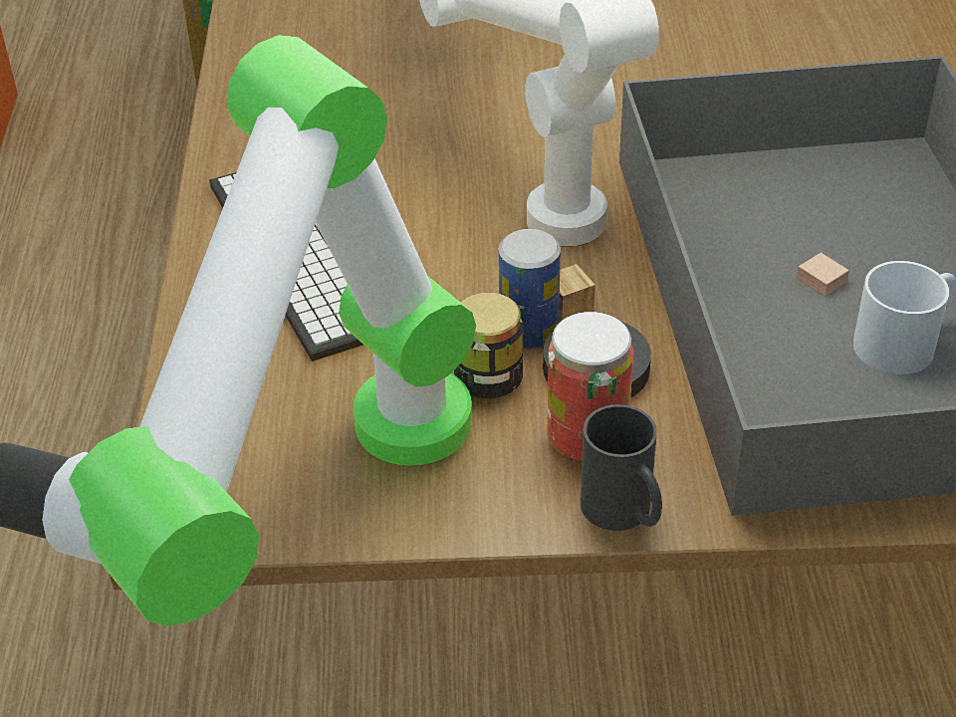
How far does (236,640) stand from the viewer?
2222 mm

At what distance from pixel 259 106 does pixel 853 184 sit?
0.917 m

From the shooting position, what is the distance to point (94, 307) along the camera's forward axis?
9.068ft

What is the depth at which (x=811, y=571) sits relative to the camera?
7.542 feet

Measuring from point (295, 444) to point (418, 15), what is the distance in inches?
34.06

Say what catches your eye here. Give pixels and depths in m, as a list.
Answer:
- mug [896,330]: 1.639 m
- can [532,281]: 1.652 m

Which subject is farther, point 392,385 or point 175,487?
point 392,385

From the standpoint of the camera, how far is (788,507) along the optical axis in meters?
1.540

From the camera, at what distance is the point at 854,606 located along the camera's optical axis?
2.249 m

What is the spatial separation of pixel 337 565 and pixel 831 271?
2.206ft

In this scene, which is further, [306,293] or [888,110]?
[888,110]

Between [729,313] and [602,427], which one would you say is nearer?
[602,427]

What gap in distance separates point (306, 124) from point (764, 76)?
83.8 cm

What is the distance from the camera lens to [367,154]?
130.8cm

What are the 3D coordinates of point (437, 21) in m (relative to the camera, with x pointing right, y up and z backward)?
(-0.046, 0.385, -1.784)

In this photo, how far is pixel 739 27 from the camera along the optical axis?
2212 mm

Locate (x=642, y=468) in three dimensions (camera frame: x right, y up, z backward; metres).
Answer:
(0.154, -0.103, -1.463)

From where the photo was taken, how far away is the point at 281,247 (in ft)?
3.871
